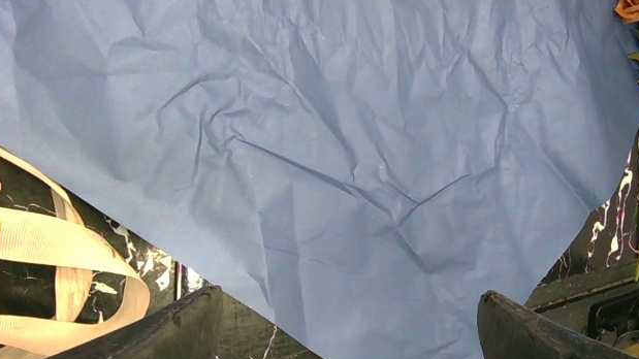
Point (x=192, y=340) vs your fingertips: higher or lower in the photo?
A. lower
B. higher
A
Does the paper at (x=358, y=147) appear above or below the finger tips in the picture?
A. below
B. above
B
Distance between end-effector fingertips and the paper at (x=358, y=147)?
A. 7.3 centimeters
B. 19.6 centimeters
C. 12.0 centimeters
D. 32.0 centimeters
B
